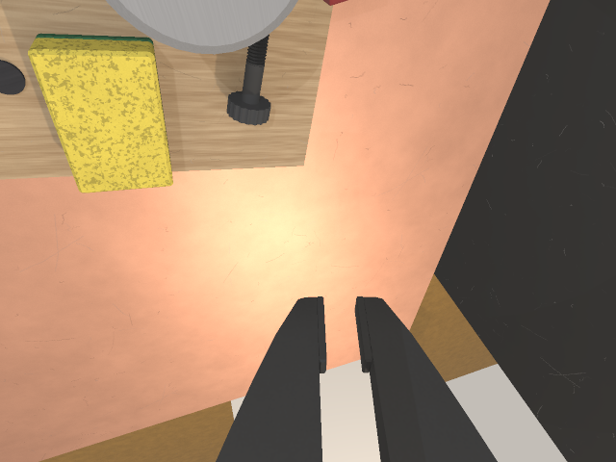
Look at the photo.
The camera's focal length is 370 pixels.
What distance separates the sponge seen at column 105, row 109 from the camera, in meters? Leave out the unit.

0.209

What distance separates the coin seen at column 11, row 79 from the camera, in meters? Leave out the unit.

0.205

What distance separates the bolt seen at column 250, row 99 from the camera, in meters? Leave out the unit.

0.238

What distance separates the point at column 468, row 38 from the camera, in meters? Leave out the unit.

0.280

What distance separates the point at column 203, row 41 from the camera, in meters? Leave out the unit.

0.125

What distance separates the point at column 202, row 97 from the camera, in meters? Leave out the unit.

0.248

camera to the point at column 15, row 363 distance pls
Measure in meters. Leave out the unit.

0.374

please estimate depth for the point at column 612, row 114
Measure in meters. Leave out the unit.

0.397

